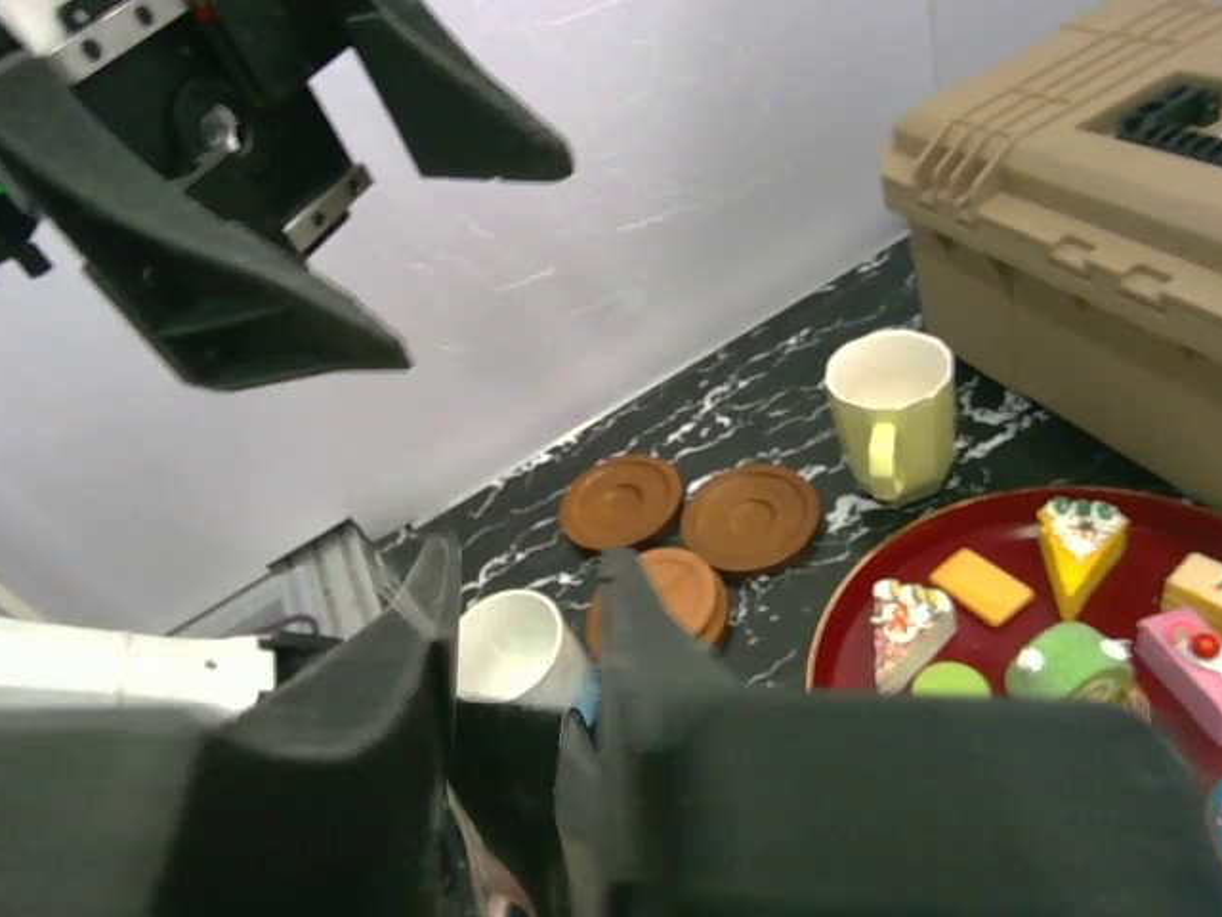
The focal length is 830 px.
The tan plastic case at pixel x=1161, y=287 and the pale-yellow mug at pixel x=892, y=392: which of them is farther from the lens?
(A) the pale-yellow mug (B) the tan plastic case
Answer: (A)
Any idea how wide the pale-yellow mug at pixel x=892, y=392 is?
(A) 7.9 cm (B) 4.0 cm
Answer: (A)
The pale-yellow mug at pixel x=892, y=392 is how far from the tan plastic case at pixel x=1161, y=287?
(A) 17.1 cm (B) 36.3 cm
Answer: (A)
